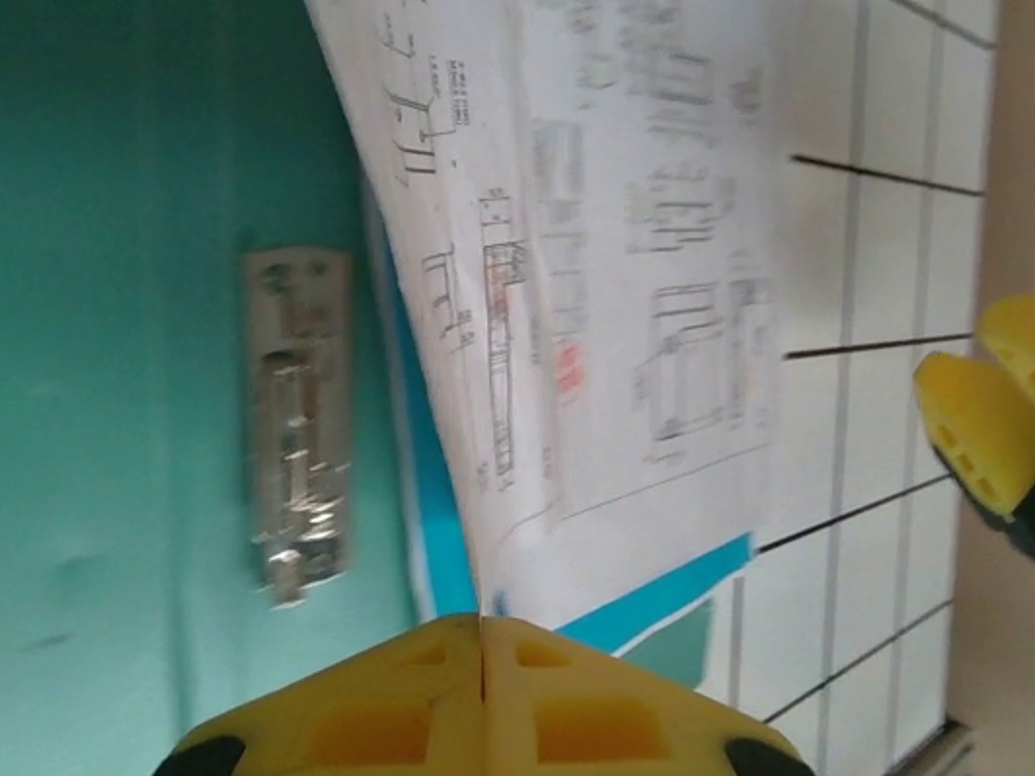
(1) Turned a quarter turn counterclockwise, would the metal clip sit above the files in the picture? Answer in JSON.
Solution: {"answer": "no"}
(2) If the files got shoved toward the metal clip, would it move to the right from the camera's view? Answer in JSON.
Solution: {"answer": "no"}
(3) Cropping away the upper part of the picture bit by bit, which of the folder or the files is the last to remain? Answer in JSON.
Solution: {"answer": "the folder"}
